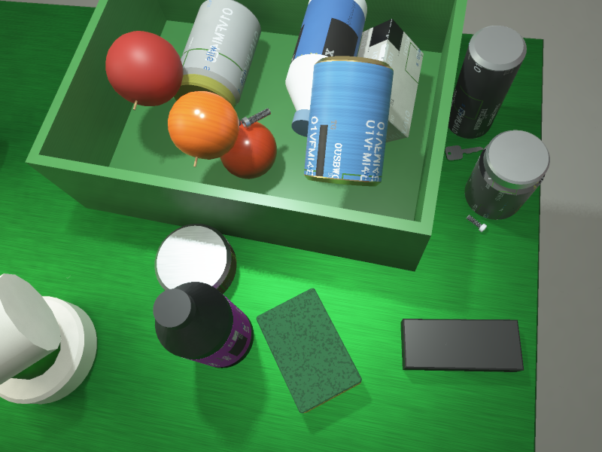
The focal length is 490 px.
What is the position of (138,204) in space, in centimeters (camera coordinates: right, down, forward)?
(-17.8, -2.3, 54.0)

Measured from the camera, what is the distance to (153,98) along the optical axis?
0.53 m

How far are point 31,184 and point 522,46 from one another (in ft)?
1.91

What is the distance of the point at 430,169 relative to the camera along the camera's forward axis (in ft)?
1.46

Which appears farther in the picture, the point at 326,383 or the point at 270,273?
the point at 270,273

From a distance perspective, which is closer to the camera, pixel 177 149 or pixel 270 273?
pixel 270 273

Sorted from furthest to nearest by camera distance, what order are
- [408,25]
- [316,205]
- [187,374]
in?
[408,25] → [187,374] → [316,205]

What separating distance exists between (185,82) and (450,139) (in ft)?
1.03

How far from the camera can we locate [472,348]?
477 millimetres

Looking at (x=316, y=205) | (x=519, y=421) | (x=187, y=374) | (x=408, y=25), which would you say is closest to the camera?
(x=316, y=205)

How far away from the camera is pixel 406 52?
552 mm

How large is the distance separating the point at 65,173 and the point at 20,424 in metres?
0.27

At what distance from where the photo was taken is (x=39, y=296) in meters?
0.49

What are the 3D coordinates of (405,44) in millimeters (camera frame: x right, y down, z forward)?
(116, -203, 551)

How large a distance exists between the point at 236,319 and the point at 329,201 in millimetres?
189

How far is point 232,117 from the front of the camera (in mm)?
487

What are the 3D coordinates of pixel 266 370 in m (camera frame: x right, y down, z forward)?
(-0.037, 0.151, 0.516)

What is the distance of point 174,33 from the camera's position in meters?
0.68

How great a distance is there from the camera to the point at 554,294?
4.013 ft

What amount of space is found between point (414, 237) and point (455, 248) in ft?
0.41

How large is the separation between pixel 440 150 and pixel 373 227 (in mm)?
96

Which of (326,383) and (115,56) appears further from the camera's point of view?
(115,56)

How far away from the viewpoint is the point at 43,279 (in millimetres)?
577
